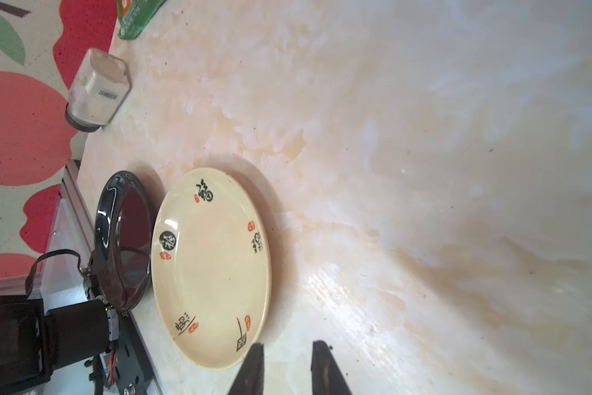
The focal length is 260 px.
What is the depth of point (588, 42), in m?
0.10
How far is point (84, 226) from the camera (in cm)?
42.5
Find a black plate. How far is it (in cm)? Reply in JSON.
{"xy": [122, 240], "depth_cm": 31.2}
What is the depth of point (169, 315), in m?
0.25
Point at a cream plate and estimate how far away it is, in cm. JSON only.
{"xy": [210, 268], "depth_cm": 23.3}
